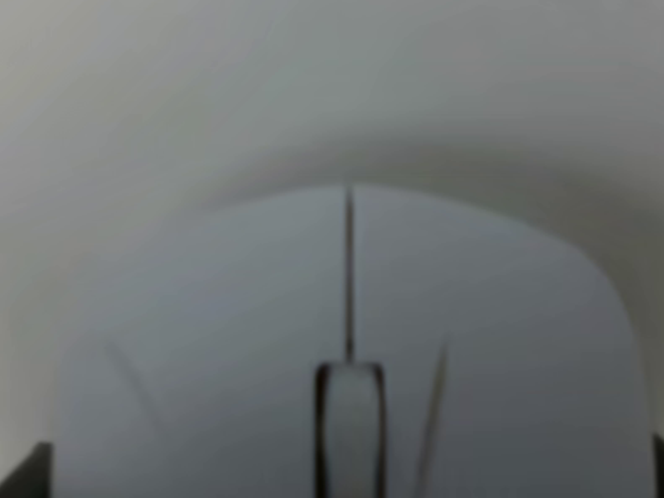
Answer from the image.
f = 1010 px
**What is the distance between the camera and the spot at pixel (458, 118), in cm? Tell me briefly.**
10.3 centimetres from the camera.

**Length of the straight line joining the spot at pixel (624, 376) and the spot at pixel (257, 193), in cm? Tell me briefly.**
About 4.1 centimetres.

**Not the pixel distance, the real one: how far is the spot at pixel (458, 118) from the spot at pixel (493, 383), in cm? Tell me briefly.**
My estimate is 2.7 centimetres.

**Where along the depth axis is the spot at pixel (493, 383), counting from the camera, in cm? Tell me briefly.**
It's about 9.7 centimetres away.

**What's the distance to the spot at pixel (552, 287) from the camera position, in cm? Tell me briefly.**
I'd estimate 9.9 centimetres.

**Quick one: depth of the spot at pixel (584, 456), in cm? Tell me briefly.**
I'd say 9.8 centimetres.

